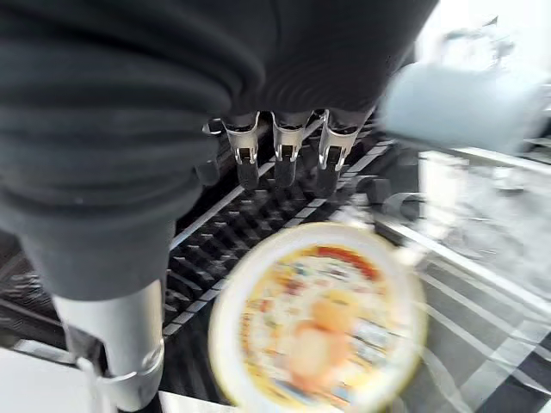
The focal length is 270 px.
Say the depth of the surface at (281, 355). Answer in cm. No need to be exact.
=> 24
For my depth test, please say which of the surface at (380, 343) and the surface at (153, 379) is the farther object.
=> surface at (380, 343)
In this photo, does the surface at (275, 367) lie less than 54 cm from the point the shot was taken from?
=> yep
I need to know: is the surface at (297, 364) over 30 cm from the camera?
=> nope
the depth at the surface at (409, 287) in cm? No need to be exact.
=> 25
Estimate the camera's range to the surface at (246, 351). Answer in cm. No need to be exact.
=> 23
Straight-line distance, the surface at (409, 287) to the surface at (281, 355) in cm? No need to be exact.
=> 13
Let me check the distance from the surface at (297, 364) to the surface at (275, 367). Answer in cm. No need to be exact.
=> 2
